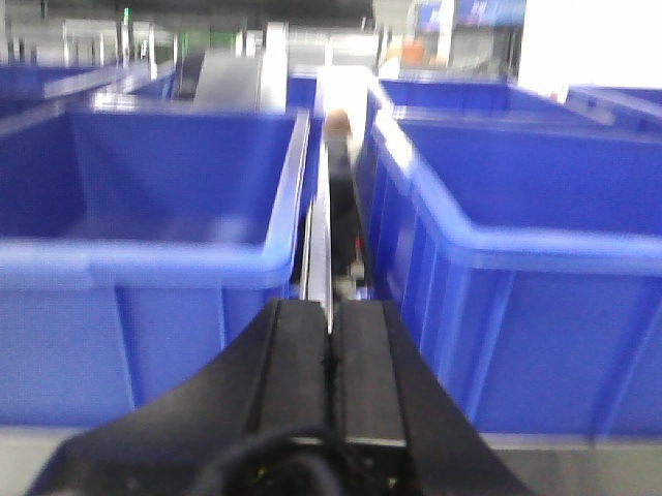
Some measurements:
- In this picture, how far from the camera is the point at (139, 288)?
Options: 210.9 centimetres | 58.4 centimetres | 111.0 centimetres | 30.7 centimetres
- 30.7 centimetres
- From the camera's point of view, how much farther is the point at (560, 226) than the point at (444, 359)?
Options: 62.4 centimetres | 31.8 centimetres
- 31.8 centimetres
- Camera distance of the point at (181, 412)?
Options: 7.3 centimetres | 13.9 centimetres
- 7.3 centimetres
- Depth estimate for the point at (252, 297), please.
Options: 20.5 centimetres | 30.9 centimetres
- 30.9 centimetres
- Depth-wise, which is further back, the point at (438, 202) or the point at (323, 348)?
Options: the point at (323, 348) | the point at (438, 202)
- the point at (438, 202)
